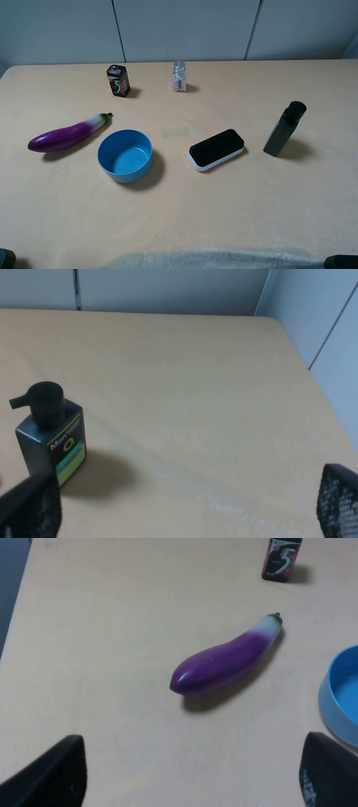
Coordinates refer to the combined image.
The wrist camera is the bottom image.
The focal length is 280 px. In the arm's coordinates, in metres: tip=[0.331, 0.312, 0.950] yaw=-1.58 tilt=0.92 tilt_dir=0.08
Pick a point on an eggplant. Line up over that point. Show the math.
Eggplant: at (224, 658)
Where the gripper would land: (199, 799)
Gap right in the image ≈ 0.036 m
Gap up in the image ≈ 0.149 m
Image right, in the arm's axes = (cos(yaw), sin(yaw)) = (cos(-1.58), sin(-1.58)) = (-0.009, -1.000)
Image up, in the arm's axes = (-sin(yaw), cos(yaw)) = (1.000, -0.009)
Move = gap right · image right + gap up · image up = 0.036 · (-0.009, -1.000) + 0.149 · (1.000, -0.009) = (0.149, -0.037) m
New position = tip + move = (0.331, 0.312) + (0.149, -0.037) = (0.480, 0.275) m
Length of the move = √(0.149² + (-0.037)²) = 0.154 m
Lined up before moving (within 0.02 m)? 0.154 ≥ 0.02, so no
